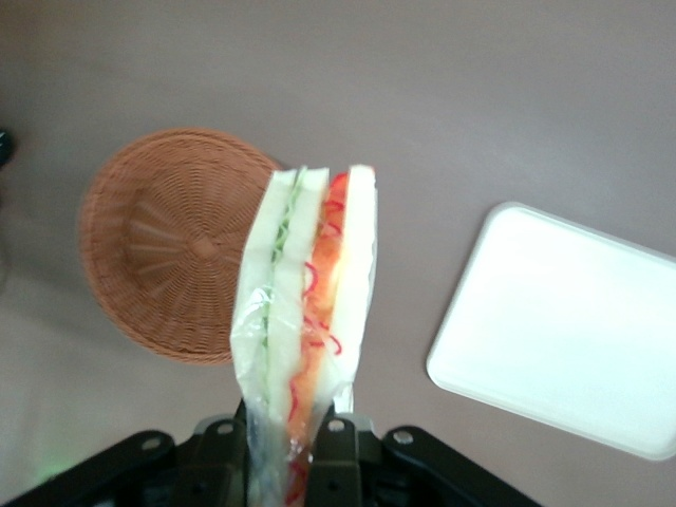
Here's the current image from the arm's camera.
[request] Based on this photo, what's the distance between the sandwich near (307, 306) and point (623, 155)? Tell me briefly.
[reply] Straight-line distance, the sandwich near (307, 306) to point (623, 155): 52.7 cm.
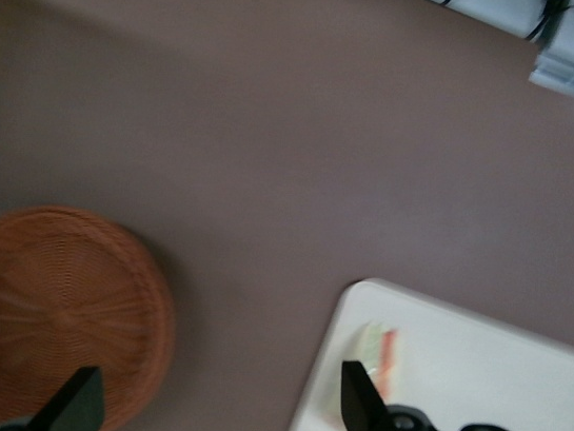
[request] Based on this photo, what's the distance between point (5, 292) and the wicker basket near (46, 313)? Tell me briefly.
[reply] Straight-line distance, point (5, 292) to the wicker basket near (46, 313): 6.0 cm.
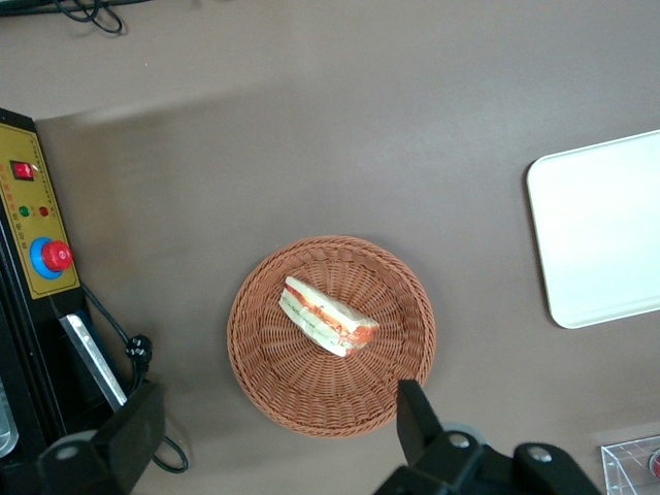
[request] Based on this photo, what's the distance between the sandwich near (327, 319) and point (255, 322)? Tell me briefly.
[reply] Straight-line distance, the sandwich near (327, 319) to point (255, 322): 13.7 cm.
